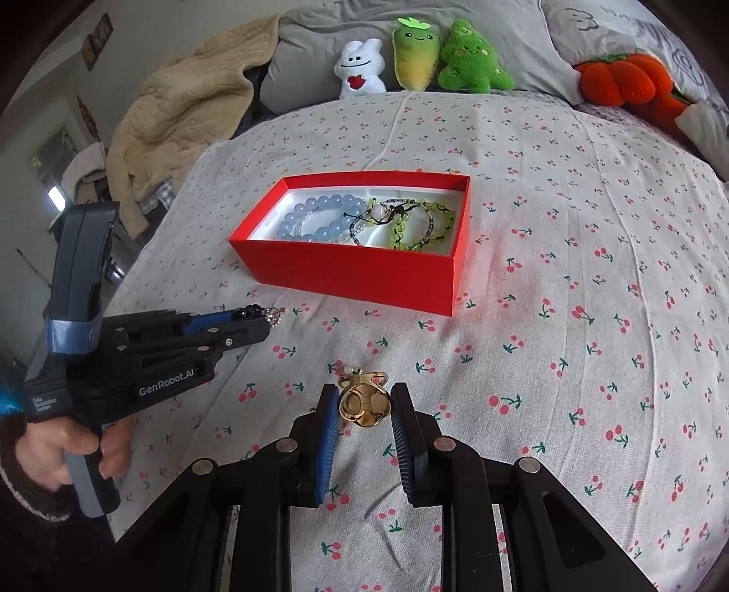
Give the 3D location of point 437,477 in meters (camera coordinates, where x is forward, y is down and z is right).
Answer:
(0.071, 0.046, 0.021)

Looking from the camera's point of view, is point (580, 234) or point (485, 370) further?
point (580, 234)

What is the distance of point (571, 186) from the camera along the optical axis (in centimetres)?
22.3

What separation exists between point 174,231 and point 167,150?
2.211 feet

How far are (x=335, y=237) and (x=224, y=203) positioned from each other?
310mm

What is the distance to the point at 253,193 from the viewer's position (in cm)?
35.9

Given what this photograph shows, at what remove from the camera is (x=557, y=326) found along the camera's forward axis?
15.2 centimetres

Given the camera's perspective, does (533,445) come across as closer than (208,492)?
No

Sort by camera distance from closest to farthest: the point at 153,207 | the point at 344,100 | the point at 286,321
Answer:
the point at 286,321
the point at 344,100
the point at 153,207

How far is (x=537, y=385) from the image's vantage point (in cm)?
13.6

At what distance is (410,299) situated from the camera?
7.24 inches

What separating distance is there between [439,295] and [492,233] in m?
0.095

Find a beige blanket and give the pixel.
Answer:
(182,105)

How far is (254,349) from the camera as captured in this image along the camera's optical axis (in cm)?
20.7

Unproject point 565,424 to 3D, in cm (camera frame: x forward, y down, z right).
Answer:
(11.8, 5.7, 11.0)

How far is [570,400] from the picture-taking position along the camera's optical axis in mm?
125

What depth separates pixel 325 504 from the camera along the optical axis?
0.128m

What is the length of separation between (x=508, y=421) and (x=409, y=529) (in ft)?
0.253
